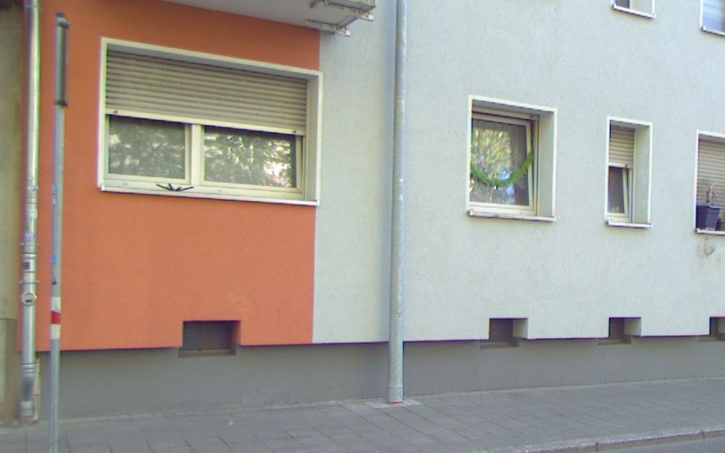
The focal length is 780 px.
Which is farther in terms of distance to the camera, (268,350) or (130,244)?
(268,350)

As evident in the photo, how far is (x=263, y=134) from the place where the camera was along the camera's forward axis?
8.71 metres

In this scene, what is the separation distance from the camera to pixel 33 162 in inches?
287

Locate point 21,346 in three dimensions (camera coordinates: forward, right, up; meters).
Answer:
(7.04, -2.95, -1.02)

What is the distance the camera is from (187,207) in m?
7.82

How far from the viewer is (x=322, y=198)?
8422 millimetres

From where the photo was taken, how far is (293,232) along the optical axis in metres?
8.22

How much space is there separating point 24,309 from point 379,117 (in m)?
3.98

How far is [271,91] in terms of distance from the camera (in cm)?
853

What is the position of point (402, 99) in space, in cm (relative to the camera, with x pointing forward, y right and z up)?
(883, 47, 136)

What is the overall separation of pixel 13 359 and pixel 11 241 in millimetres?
1013

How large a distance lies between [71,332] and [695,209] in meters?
8.21

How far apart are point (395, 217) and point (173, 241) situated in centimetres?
230

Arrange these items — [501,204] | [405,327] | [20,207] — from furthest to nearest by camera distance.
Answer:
[501,204]
[405,327]
[20,207]

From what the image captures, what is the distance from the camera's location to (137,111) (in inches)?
316

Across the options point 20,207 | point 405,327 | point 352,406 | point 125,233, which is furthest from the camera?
point 405,327

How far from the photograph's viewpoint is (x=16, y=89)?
24.0ft

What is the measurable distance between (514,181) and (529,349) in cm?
214

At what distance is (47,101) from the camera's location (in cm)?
719

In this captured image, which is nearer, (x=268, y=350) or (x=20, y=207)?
(x=20, y=207)

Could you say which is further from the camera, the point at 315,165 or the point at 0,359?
the point at 315,165

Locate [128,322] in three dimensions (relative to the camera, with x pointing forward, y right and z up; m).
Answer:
(7.57, -2.19, -0.88)

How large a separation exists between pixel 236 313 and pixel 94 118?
2202mm
